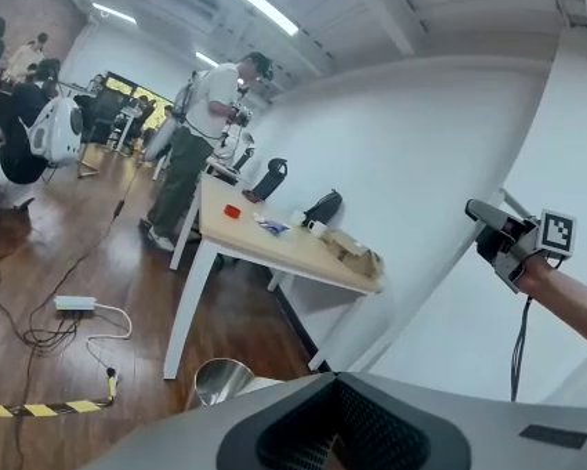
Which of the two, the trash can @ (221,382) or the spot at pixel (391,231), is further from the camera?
The spot at pixel (391,231).

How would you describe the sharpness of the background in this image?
The background is somewhat soft and lacks fine detail.

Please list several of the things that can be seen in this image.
A table, people, cables, a power strip, bags and a metallic container.

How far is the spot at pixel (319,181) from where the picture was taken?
That's 2.08 m.

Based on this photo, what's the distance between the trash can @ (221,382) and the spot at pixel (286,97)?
5.13 m or so.

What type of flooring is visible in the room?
The floor appears to be dark brown wood.

